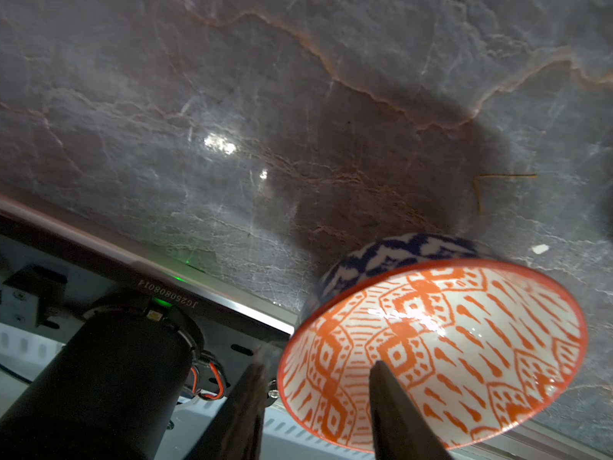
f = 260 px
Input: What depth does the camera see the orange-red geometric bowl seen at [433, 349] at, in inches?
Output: Maybe 5.6 in.
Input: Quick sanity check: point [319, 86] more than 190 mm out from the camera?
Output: no
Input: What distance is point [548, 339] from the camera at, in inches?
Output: Roughly 4.3 in.
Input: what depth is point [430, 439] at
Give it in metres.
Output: 0.061 m, roughly.
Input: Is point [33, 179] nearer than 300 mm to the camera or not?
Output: yes
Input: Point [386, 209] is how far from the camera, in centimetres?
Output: Roughly 12.8 cm.
